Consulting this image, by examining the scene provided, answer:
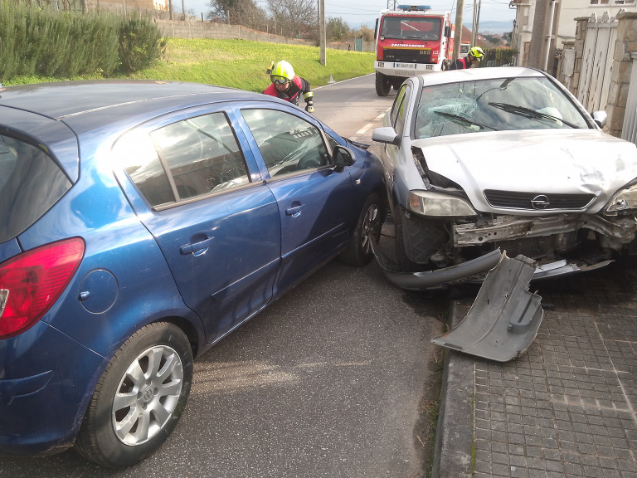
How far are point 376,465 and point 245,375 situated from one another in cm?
107

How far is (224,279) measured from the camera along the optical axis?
321cm

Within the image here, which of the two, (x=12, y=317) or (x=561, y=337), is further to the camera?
(x=561, y=337)

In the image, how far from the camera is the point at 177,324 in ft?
9.78

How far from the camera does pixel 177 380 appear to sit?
2.92 metres

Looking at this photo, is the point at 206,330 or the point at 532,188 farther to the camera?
the point at 532,188

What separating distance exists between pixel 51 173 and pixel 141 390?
1050 mm

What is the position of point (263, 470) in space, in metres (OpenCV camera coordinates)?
(-0.26, 1.09, 2.77)

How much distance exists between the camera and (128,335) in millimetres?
2560

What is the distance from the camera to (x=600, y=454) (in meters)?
2.71

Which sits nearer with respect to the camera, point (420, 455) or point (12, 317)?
point (12, 317)

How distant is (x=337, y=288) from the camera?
484 cm

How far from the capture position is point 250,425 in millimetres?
3096

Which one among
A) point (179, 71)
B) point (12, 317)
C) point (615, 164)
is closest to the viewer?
point (12, 317)

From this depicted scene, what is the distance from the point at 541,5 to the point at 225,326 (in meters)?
10.8

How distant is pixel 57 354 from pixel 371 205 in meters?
3.28

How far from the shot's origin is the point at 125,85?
144 inches

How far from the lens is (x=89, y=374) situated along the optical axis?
2.43 meters

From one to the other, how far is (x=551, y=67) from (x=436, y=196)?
11780 millimetres

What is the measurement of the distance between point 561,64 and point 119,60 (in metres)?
13.4

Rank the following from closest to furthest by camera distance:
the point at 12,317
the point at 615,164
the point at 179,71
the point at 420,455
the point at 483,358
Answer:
the point at 12,317, the point at 420,455, the point at 483,358, the point at 615,164, the point at 179,71

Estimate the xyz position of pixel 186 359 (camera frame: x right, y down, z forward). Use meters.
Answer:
(-0.67, 0.61, 2.96)

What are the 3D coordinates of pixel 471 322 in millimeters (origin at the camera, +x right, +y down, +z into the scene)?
(997, 543, 3845)
